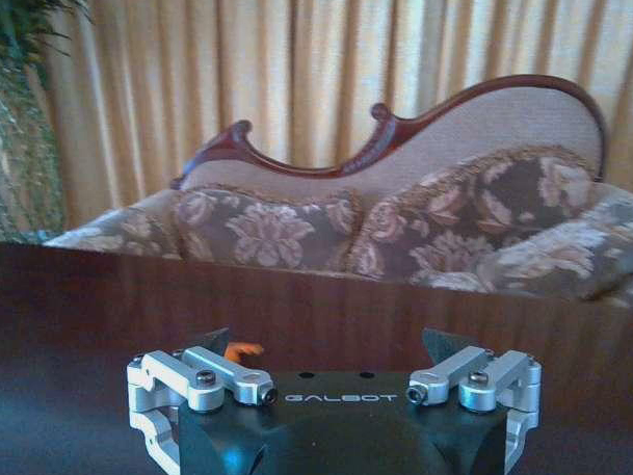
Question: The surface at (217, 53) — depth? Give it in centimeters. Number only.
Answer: 211.7

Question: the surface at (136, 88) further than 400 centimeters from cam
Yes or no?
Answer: no

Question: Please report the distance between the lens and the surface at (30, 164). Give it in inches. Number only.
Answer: 69.0

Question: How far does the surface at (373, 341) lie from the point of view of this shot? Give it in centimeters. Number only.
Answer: 38.7

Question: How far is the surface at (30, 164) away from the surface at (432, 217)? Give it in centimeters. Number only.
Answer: 171.1

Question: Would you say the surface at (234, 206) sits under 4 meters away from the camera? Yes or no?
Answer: yes

